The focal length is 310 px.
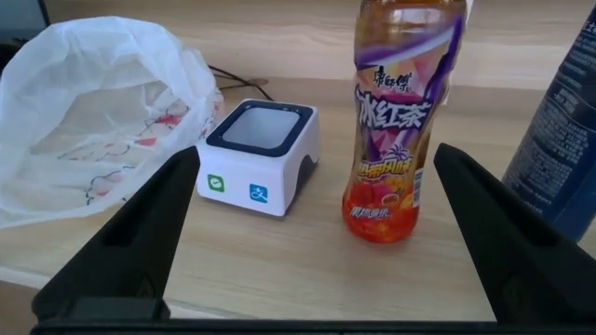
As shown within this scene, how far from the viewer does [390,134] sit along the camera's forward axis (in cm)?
20.2

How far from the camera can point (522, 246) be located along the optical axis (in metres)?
0.08

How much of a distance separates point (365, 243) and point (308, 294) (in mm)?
70

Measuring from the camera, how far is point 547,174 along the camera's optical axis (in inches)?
7.87

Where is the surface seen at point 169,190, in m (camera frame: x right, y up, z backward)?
(-0.038, -0.007, -0.094)

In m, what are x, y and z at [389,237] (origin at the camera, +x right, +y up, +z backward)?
(0.077, -0.057, -0.251)

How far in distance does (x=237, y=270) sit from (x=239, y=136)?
12.9cm

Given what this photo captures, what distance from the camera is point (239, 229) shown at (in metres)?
0.28

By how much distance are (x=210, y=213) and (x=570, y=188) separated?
0.910 ft

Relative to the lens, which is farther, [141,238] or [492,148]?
[492,148]

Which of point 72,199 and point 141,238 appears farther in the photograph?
point 72,199

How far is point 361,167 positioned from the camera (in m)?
0.23

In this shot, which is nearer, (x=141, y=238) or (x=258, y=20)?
(x=141, y=238)

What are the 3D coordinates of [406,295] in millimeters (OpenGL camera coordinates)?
(82, -95, -227)

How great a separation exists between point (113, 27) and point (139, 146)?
188mm

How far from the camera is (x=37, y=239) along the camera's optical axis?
27.5cm

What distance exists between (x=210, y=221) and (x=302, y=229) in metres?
0.09

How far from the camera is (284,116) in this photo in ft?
1.09

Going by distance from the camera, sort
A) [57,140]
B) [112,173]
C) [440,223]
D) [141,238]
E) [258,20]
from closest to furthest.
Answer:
1. [141,238]
2. [440,223]
3. [112,173]
4. [57,140]
5. [258,20]

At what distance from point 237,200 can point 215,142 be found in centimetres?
6.0

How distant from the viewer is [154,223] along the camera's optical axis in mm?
82

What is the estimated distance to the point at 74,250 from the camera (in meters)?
0.27

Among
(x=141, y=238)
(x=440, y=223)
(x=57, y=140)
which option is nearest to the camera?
(x=141, y=238)
